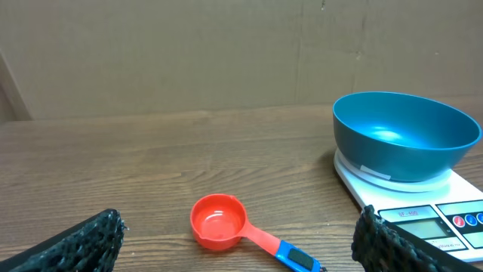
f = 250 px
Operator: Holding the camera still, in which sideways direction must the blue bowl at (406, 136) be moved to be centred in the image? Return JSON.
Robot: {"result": "left"}
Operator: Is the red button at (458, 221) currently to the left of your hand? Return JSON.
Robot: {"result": false}
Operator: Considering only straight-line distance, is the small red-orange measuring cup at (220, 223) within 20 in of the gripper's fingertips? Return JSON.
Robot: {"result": true}
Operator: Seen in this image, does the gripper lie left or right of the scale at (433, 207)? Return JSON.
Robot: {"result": "left"}
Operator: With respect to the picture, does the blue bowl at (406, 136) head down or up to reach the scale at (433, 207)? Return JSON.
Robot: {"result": "down"}
